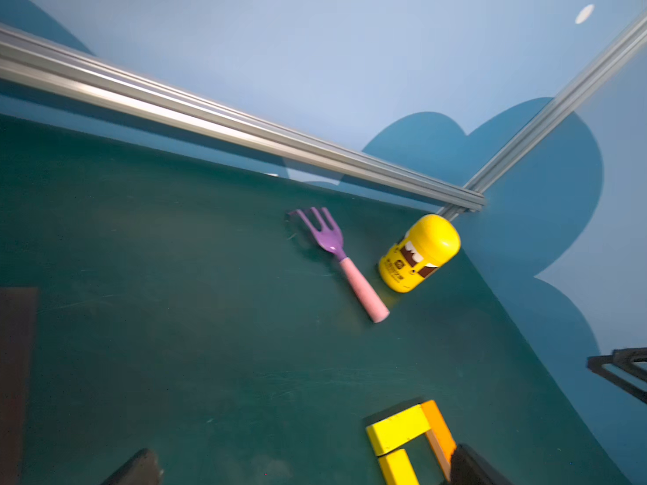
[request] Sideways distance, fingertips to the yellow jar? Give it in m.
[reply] right: 0.18
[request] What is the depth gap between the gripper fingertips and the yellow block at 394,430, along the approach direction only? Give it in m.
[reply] 0.15
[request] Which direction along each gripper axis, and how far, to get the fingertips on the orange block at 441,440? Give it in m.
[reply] right: 0.16 / down: 0.23 / forward: 0.17
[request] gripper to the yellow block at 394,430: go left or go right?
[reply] right
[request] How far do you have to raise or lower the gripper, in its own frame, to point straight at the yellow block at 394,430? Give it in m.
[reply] down: 0.19
